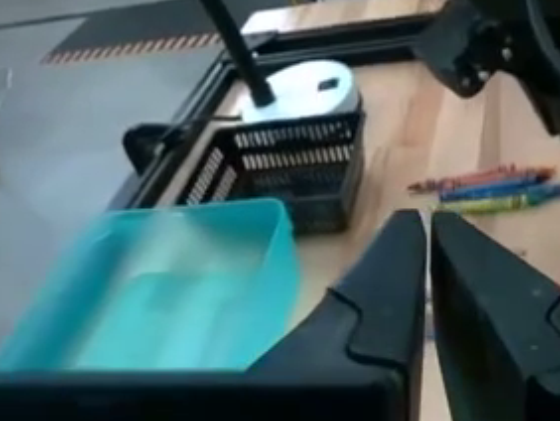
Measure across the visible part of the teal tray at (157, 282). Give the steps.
Actual size ≈ 19.8 cm
Edges: (41, 286), (296, 284)
Size in the image = √((296 - 41)² + (286 - 284)²) = 255 px
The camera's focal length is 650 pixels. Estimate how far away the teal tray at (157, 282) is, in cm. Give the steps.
Distance = focal length × actual size / size in the image = 650 × 19.8 / 255 = 50.5 cm
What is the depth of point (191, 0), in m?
3.416
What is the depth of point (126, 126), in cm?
257.9
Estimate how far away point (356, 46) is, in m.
0.755
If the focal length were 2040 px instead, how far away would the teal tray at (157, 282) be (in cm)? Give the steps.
Distance = focal length × actual size / size in the image = 2040 × 19.8 / 255 = 158.4 cm
